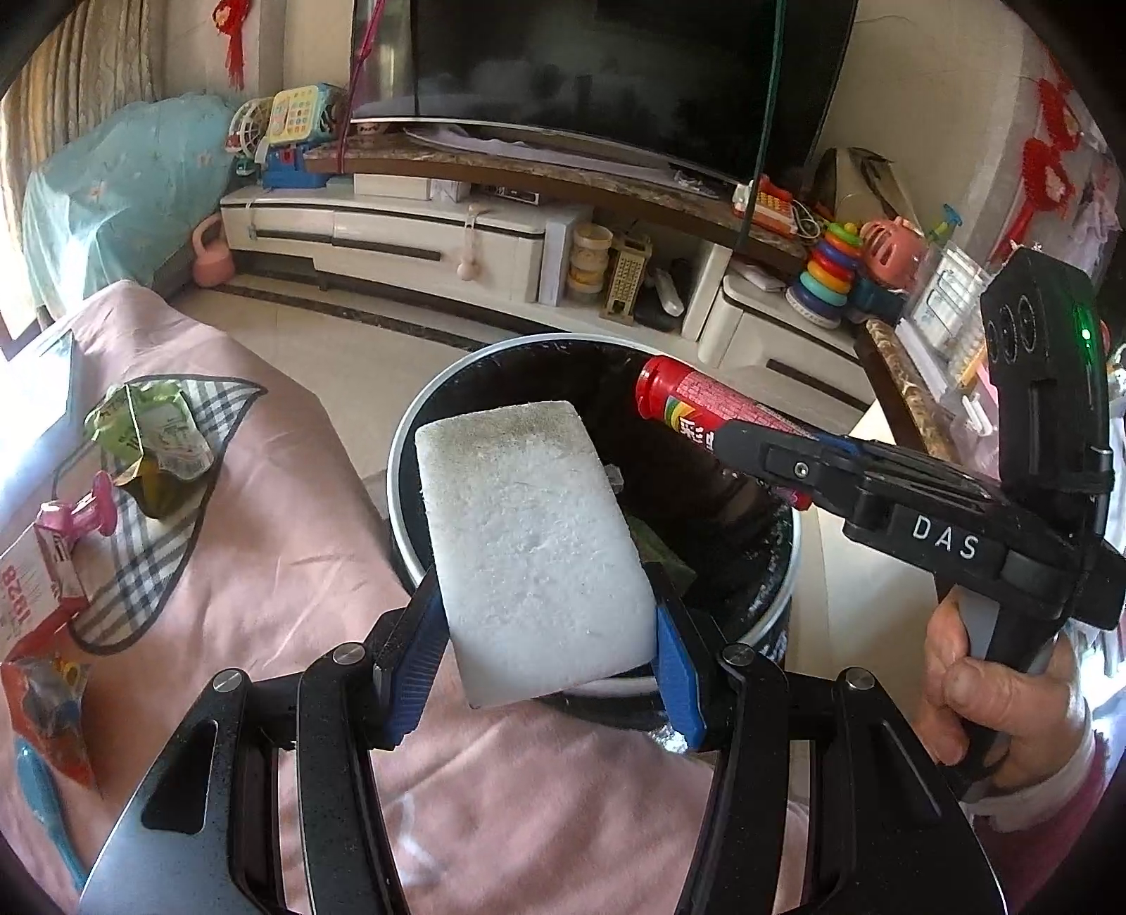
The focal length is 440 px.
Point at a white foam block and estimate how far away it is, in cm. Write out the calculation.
Position in the image: (532, 543)
Opposite edges: (436, 571), (627, 527)
Size in the image = sqrt((627 - 436)**2 + (571 - 527)**2) = 196 px
Physical size ~ 4.7 cm
Distance = focal length * physical size / size in the image = 440 * 4.7 / 196 = 10.6 cm
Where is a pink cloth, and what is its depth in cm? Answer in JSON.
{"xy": [296, 493], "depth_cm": 18.4}
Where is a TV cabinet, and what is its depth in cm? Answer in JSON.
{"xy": [423, 240], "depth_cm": 93.6}
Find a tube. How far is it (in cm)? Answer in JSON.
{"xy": [694, 405], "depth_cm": 17.0}
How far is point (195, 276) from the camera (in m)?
1.08
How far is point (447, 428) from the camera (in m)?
0.12
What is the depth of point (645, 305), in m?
1.03
